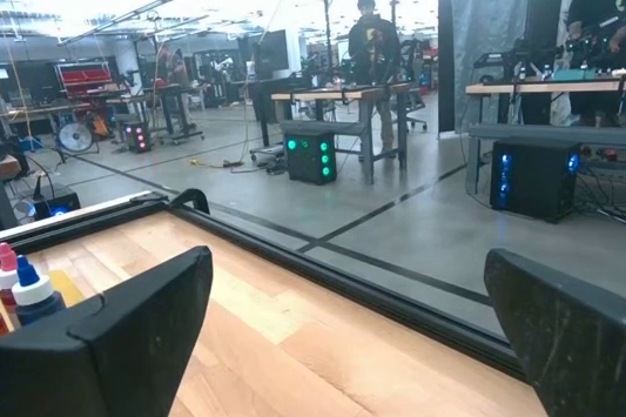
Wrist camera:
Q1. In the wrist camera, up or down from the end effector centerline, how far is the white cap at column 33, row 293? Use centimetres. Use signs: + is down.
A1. 12.4

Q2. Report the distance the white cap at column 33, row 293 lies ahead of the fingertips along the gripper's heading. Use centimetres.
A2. 17.9

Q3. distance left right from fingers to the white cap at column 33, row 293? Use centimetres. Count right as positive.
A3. -25.2

